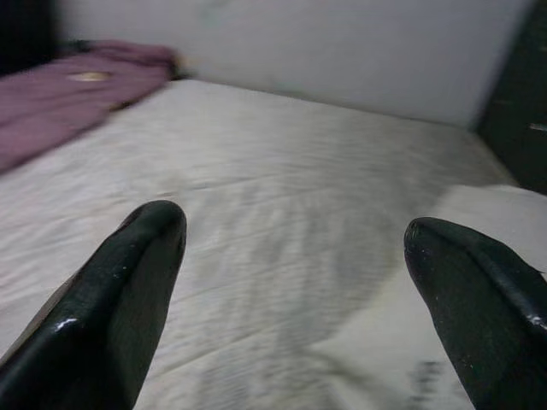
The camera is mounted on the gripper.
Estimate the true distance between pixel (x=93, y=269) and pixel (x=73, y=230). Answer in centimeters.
Approx. 65.2 cm.
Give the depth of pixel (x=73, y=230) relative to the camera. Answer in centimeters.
Approx. 62.6 cm.
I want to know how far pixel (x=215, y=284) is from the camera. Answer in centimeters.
Approx. 55.6 cm.
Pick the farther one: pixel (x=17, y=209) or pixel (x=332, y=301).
Pixel (x=17, y=209).
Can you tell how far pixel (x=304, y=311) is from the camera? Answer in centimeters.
Approx. 53.3 cm.
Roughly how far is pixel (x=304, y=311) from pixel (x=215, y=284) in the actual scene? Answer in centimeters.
Approx. 14.6 cm.
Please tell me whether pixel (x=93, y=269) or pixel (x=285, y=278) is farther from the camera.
Pixel (x=285, y=278).
